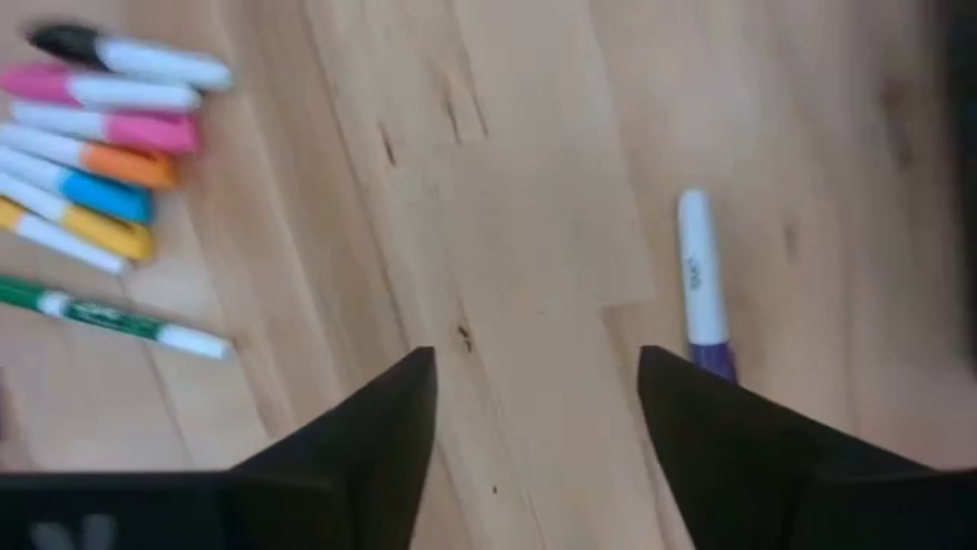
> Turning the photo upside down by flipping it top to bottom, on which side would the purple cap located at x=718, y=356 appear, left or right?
Right
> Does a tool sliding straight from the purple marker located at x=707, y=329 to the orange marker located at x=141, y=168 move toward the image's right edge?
No
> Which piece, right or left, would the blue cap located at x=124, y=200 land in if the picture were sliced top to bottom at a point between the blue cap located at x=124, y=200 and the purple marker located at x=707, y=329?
Left
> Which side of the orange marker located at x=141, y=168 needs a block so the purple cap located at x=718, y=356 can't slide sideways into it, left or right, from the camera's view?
Right
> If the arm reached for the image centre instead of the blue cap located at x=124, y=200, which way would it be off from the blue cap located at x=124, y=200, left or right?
Right
